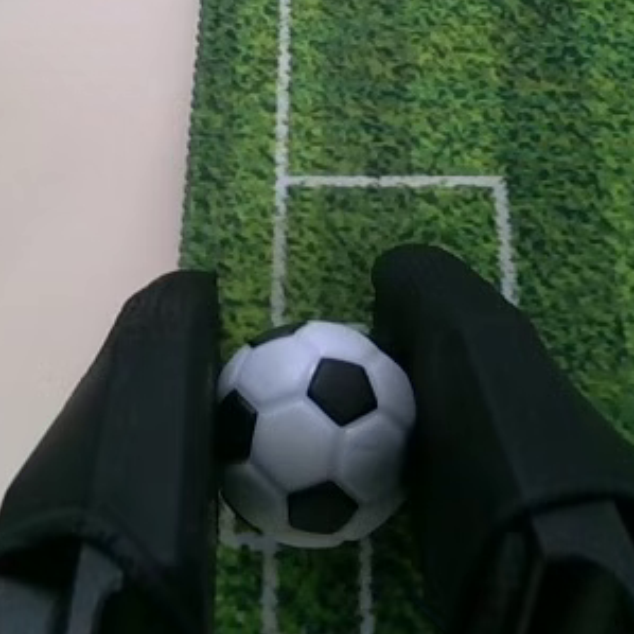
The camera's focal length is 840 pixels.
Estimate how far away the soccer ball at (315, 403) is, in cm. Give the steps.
Actual span ≈ 2.2 cm
Edge pixels: (315, 321), (315, 548)
Apparent span = 548 - 321 = 227 px
Distance from the camera = focal length × actual span / apparent span = 840 × 2.2 / 227 = 8.1 cm
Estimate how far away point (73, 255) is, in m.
0.11
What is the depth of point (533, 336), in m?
0.07
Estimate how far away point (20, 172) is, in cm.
12.0
